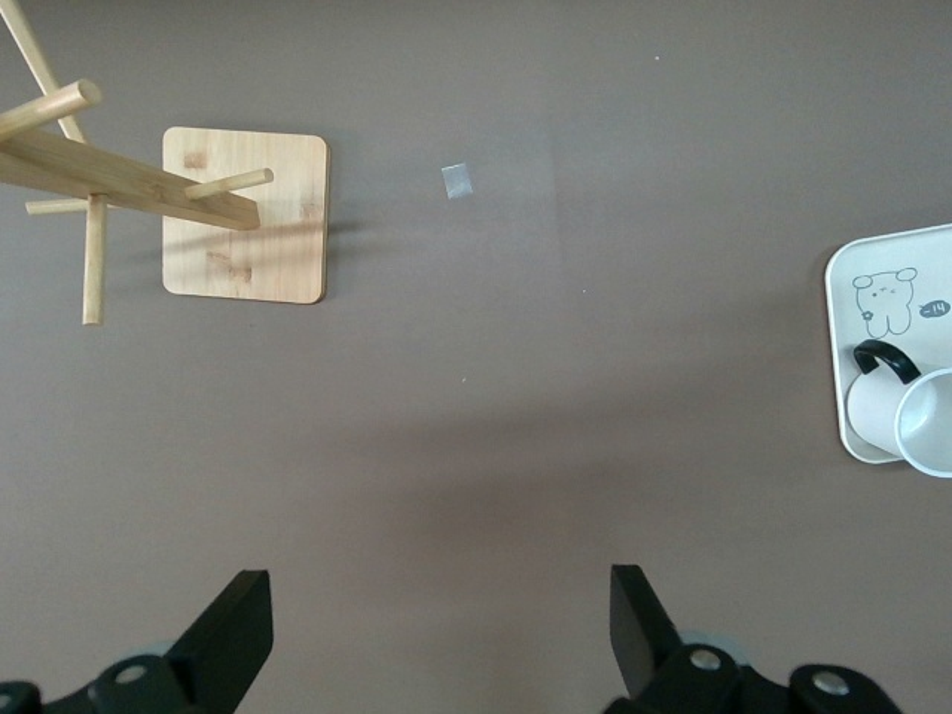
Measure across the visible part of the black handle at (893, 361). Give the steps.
Actual size ~ 5.6 cm
Opposite edges: (855, 353), (917, 367)
Apparent size = sqrt((917 - 855)**2 + (367 - 353)**2) = 64 px
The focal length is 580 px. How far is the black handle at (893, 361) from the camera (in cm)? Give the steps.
Distance = focal length * actual size / apparent size = 580 * 5.6 / 64 = 50.8 cm
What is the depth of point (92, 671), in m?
0.630
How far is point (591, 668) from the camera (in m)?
0.606
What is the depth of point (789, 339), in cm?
55.6
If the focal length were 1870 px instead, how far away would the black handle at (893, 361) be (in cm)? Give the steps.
Distance = focal length * actual size / apparent size = 1870 * 5.6 / 64 = 163.6 cm
